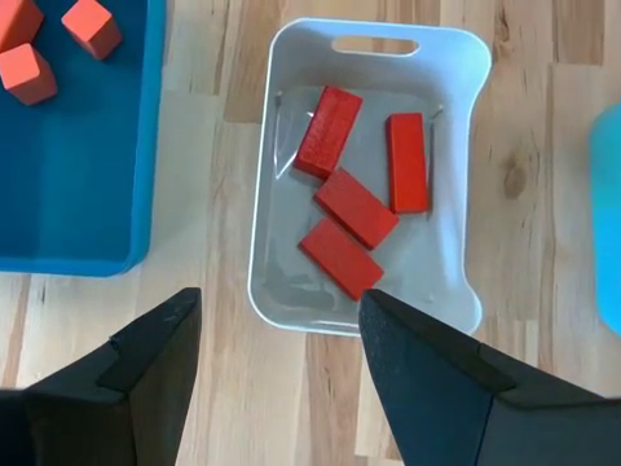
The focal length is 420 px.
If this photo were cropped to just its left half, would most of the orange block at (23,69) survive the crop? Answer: yes
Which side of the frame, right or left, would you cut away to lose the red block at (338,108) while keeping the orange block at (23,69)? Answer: right
